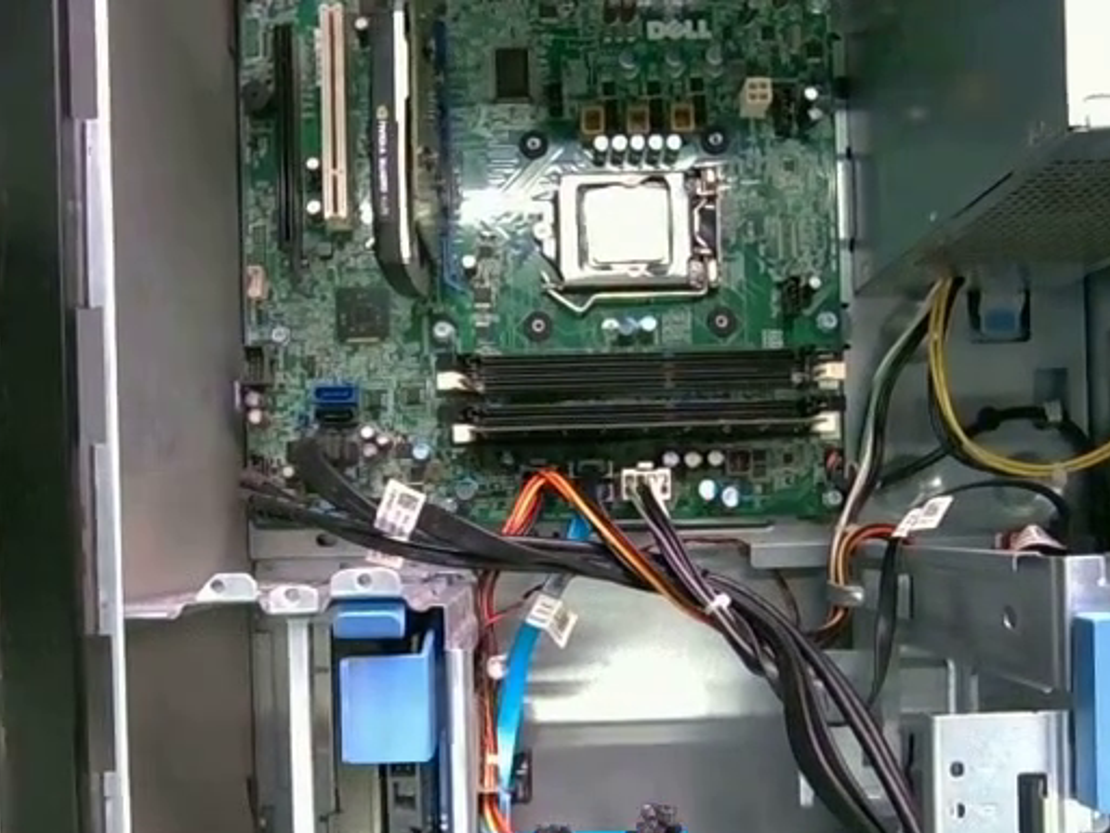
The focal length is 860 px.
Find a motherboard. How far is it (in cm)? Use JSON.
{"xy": [542, 228], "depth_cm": 34.6}
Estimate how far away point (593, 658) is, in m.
0.365
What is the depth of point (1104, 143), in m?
0.217
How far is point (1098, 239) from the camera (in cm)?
29.3
